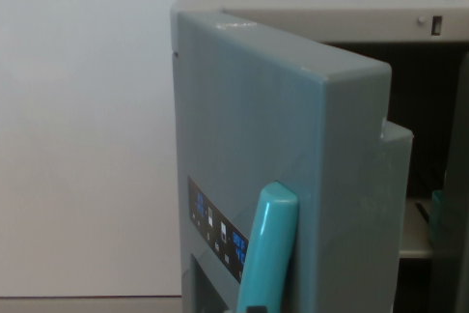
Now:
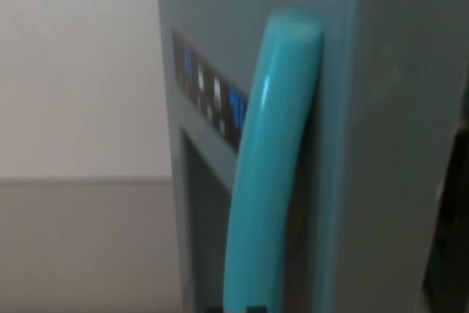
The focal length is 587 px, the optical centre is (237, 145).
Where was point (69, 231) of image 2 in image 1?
out of view
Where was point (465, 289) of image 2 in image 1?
out of view
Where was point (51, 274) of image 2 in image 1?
out of view
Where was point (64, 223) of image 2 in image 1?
out of view
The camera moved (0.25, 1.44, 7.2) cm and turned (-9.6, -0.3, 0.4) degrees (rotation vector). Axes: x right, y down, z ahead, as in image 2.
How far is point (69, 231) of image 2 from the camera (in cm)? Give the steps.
In image 1: out of view, so can't triangulate
Depth ~ 59.1 cm
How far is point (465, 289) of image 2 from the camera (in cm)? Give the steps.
In image 1: out of view, so can't triangulate
Depth ~ 37.6 cm
